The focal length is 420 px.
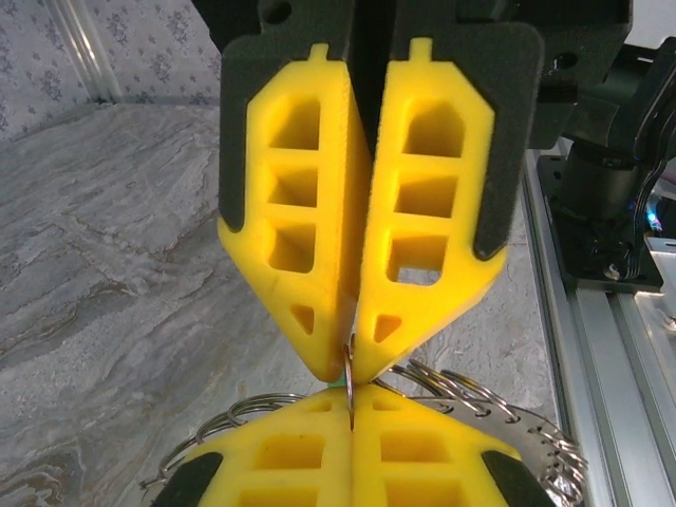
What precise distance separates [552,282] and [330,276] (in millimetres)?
303

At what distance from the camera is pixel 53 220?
0.442m

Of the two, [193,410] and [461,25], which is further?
[193,410]

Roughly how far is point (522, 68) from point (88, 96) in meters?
0.897

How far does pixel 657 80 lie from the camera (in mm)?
266

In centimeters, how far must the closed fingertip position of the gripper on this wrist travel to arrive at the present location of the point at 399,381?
18.8

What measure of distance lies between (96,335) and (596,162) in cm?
41.9

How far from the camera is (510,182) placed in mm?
70

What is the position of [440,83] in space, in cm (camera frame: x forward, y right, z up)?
(7.2, 1.7, 3.0)

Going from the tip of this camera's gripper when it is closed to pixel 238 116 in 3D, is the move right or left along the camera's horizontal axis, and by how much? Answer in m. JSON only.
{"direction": "left", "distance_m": 0.022}

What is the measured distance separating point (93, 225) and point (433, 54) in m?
0.453

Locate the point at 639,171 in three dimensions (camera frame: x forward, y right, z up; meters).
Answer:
(0.323, 0.234, 0.065)

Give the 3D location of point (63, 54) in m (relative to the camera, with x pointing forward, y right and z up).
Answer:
(0.706, -0.481, 0.344)

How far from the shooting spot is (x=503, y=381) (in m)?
0.267

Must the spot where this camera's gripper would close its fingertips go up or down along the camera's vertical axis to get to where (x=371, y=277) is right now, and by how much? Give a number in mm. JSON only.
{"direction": "up", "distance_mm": 31}

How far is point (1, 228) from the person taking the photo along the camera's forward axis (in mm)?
436

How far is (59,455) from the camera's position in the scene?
0.817 feet

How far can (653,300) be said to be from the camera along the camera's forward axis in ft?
1.015

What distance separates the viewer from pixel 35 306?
0.345 m

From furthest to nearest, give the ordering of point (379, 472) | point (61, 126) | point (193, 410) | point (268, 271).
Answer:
point (61, 126), point (193, 410), point (268, 271), point (379, 472)

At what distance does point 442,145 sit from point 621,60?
290 mm

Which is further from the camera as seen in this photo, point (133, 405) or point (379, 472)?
point (133, 405)

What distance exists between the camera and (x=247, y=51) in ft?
0.264

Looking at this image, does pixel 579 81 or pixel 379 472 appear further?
pixel 579 81

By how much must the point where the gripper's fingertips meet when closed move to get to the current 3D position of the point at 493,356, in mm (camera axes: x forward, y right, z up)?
(189, 101, -35)

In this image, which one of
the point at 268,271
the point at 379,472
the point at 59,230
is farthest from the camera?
the point at 59,230
